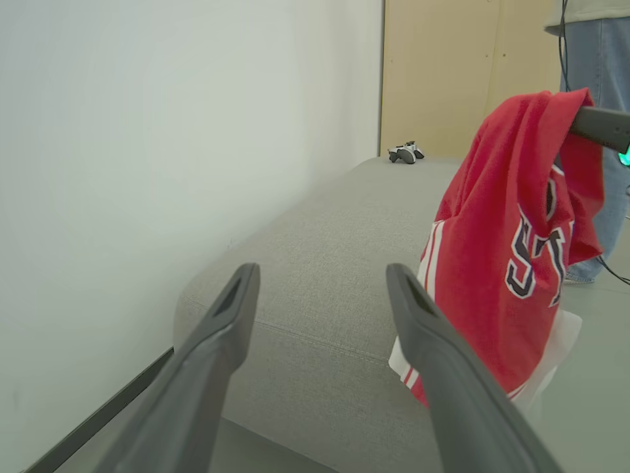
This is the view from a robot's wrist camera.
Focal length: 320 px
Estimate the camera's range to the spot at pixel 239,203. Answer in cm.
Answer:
Maybe 99.1 centimetres.
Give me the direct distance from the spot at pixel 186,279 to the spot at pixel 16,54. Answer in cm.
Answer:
I'd say 55.3 centimetres.
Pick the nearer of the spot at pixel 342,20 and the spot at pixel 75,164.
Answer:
Pretty sure it's the spot at pixel 75,164.
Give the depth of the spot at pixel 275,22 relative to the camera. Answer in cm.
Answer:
Roughly 99.5 centimetres from the viewpoint.
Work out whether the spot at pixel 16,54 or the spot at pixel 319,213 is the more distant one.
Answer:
The spot at pixel 319,213 is farther.
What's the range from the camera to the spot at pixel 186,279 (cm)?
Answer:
That's 85.8 centimetres.
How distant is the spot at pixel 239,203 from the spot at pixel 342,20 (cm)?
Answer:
Around 99.0 centimetres.
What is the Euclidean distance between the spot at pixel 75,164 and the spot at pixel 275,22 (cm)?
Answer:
Looks like 73.3 centimetres.
